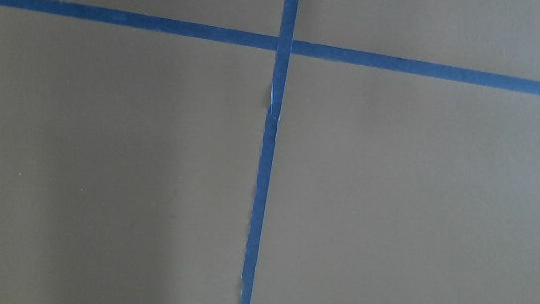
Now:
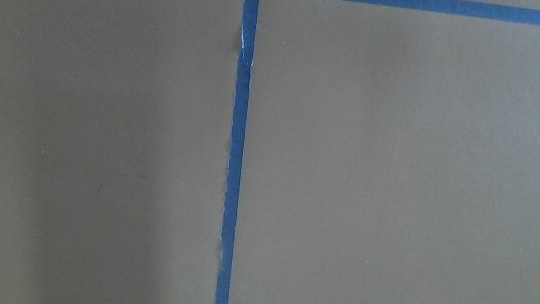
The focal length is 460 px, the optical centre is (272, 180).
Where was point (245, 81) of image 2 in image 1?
[272, 133]
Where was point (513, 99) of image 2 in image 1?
[516, 160]
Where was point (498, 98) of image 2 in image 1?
[502, 158]
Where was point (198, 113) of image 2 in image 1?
[227, 160]
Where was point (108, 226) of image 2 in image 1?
[137, 261]
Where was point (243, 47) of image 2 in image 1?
[272, 103]
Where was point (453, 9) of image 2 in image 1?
[464, 77]
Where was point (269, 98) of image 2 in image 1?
[293, 150]
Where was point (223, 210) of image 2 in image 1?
[245, 251]
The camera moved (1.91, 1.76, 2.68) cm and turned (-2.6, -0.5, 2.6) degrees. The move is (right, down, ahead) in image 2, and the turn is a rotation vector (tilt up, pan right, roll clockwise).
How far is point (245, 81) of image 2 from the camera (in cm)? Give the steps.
Same point in image 1: (272, 133)
Lens distortion: small
With the camera's turn undone = (272, 133) rotated by (2.6, 0.5, -2.6) degrees = (273, 112)
Disparity in y = 112 - 81 = 31 px
Pixels from centre = 112 - 180 = -68 px
Depth = (focal length × move down - pixels from centre × move ahead) / disparity = (460 × 1.76 - (-68) × 2.68) / 31 = (809.6 - (-182.24)) / 31 = 991.84 / 31 = 32.0 cm
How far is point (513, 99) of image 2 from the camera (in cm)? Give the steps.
Same point in image 1: (516, 160)
Lens distortion: small
With the camera's turn undone = (516, 160) rotated by (2.6, 0.5, -2.6) degrees = (520, 128)
Disparity in y = 128 - 99 = 29 px
Pixels from centre = 128 - 180 = -52 px
Depth = (focal length × move down - pixels from centre × move ahead) / disparity = (460 × 1.76 - (-52) × 2.68) / 29 = (809.6 - (-139.36)) / 29 = 948.96 / 29 = 32.7 cm
